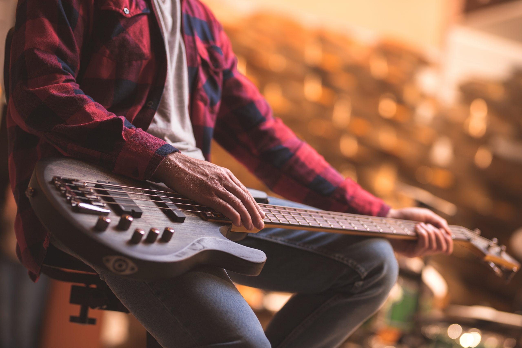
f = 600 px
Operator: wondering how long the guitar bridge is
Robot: Roughly 89 millimetres.
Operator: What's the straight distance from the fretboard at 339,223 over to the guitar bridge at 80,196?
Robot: Estimated: 486 millimetres.
